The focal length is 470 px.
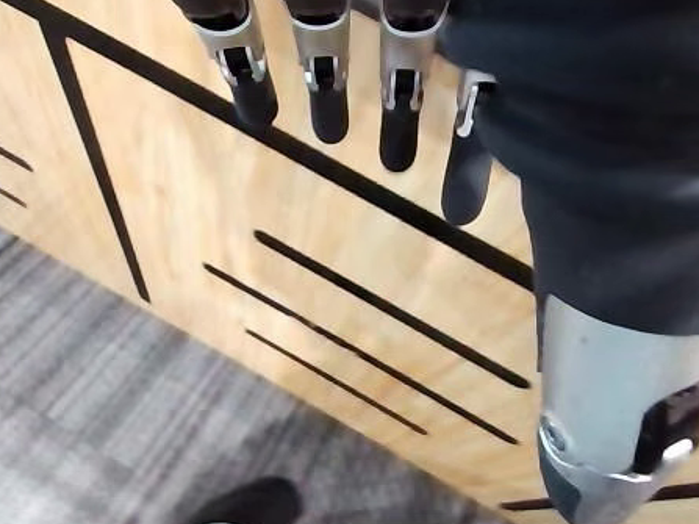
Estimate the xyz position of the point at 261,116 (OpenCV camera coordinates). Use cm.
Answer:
(-2.9, -4.9, 16.0)

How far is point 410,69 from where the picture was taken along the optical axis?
5.55 inches

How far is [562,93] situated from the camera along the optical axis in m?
0.054

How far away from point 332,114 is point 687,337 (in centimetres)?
12.8

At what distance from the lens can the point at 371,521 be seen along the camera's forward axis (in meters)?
0.545

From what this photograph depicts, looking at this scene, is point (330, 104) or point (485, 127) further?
point (330, 104)

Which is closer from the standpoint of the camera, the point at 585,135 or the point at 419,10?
the point at 585,135

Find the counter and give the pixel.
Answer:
(177, 218)

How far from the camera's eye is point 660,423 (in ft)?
0.281

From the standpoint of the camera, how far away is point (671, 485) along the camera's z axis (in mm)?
298

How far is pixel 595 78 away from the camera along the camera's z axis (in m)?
0.050

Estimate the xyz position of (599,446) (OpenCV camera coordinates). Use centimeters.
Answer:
(5.2, 3.8, 9.6)

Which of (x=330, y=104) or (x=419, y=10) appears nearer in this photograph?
(x=419, y=10)

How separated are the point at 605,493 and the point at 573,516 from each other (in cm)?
1.6

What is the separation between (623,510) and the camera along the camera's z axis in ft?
0.351

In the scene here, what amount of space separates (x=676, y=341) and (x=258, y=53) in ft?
0.407

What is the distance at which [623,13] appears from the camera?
0.045 metres

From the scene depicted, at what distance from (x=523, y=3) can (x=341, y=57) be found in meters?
0.102
